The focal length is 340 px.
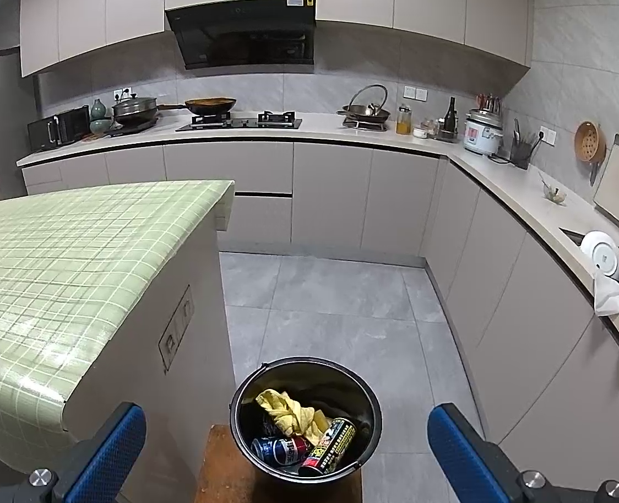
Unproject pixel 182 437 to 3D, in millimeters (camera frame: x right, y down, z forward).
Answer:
(-281, 404, 628)

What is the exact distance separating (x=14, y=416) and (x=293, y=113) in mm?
2093

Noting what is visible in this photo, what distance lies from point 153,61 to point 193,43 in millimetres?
398

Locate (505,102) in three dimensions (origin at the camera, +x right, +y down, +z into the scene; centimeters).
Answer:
(138.7, -111.7, 195.4)

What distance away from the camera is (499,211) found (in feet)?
3.95

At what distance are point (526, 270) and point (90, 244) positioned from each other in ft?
4.04

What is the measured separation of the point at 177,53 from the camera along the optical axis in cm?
199.4

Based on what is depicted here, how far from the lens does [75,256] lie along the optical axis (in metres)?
0.49

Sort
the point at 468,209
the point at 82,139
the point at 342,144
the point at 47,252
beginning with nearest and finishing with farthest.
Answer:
1. the point at 47,252
2. the point at 468,209
3. the point at 342,144
4. the point at 82,139

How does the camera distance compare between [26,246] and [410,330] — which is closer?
[26,246]

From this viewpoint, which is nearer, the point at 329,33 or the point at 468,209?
the point at 468,209

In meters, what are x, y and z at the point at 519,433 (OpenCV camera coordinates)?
(0.721, 0.564, 0.845)

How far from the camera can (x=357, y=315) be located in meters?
1.73

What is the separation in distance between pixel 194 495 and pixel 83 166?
210.3 cm

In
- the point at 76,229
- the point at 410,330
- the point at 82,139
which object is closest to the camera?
the point at 76,229

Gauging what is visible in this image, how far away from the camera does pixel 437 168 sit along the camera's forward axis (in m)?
1.82

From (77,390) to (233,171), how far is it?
1.75 metres

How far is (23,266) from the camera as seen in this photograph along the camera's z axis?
0.46m

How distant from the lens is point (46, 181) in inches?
74.84

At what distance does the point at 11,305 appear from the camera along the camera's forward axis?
361 mm

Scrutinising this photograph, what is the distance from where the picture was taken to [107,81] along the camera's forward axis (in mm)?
2062

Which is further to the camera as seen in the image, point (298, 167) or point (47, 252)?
point (298, 167)

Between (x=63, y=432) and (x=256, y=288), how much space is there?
1634mm
